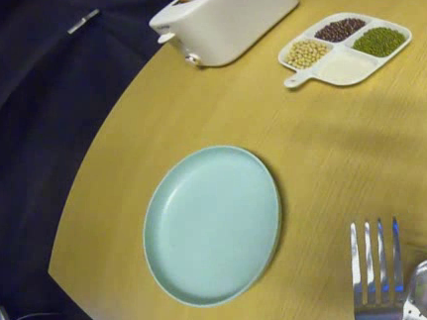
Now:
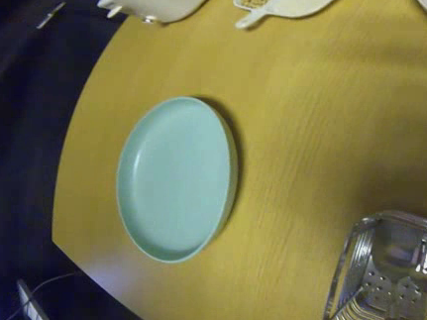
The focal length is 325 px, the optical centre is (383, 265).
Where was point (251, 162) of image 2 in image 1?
[292, 218]
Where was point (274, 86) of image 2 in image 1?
[317, 151]
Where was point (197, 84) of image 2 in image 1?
[239, 136]
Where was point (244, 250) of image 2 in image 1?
[278, 298]
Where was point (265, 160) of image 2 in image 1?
[306, 217]
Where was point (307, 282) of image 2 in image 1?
out of view
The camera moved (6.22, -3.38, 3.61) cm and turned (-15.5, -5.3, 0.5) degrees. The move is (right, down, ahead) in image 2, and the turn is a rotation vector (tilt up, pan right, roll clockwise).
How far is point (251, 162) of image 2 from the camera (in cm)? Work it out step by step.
Match in image 1: (292, 218)
Lens distortion: too large to triangulate
Depth by eye ~ 29.3 cm
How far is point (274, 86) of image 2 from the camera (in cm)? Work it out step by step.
Match in image 1: (317, 151)
Lens distortion: too large to triangulate
Depth by eye ~ 26.8 cm
